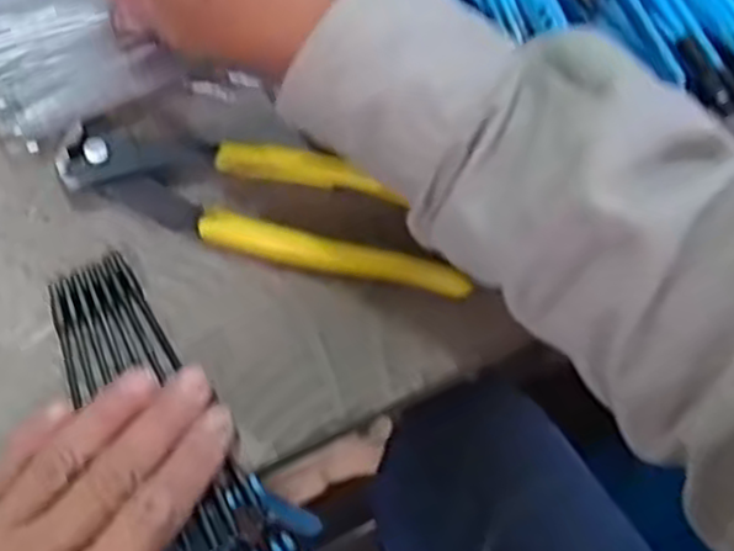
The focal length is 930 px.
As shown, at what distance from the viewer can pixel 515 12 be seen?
0.364m

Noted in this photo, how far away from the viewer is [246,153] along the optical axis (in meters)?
0.370

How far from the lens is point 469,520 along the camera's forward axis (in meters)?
0.575

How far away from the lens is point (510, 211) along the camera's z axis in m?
0.285

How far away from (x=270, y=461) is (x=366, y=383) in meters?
0.046

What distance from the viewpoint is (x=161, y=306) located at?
0.352 m

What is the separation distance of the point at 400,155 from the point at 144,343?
121 mm

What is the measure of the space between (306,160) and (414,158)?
78mm

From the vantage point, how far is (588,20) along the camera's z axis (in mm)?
362

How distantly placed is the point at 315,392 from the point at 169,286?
0.069 m

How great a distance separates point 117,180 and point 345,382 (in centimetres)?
12.1

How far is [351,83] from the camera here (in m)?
0.297

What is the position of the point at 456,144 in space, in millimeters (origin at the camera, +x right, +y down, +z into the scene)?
(27, -41, 294)

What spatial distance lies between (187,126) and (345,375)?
12.5cm

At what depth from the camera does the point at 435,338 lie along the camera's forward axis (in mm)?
362

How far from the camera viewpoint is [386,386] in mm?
351

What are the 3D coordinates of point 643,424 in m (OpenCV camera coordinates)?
(0.084, 0.045, 0.303)

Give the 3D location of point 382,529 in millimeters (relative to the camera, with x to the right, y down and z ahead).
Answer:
(8, 160, 610)
